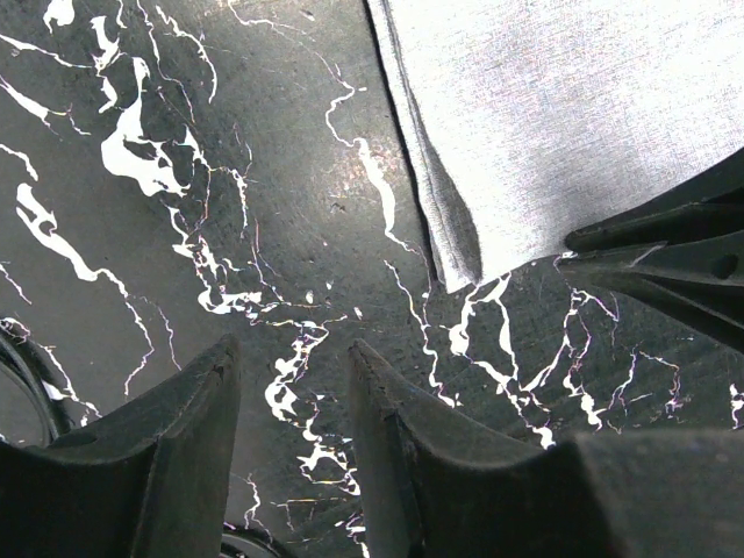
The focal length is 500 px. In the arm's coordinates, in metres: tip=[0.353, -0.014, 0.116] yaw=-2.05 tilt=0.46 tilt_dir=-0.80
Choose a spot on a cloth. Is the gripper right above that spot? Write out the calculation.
Cloth: pixel (577, 101)
Spot straight below the gripper: (260, 231)
Gap right in the image: about 0.148 m
Gap up in the image: about 0.059 m
Image right, in the arm's axes = (cos(yaw), sin(yaw)) = (cos(-2.05), sin(-2.05)) = (-0.461, -0.887)
Image up, in the arm's axes = (-sin(yaw), cos(yaw)) = (0.887, -0.461)
Move = gap right * image right + gap up * image up = 0.148 * (-0.461, -0.887) + 0.059 * (0.887, -0.461) = (-0.016, -0.158) m
Goal = tip + move = (0.353, -0.014) + (-0.016, -0.158) = (0.337, -0.172) m
Distance to move = sqrt((-0.016)^2 + (-0.158)^2) = 0.159 m
Lined up (within 0.02 m)? 0.159 >= 0.02, so no
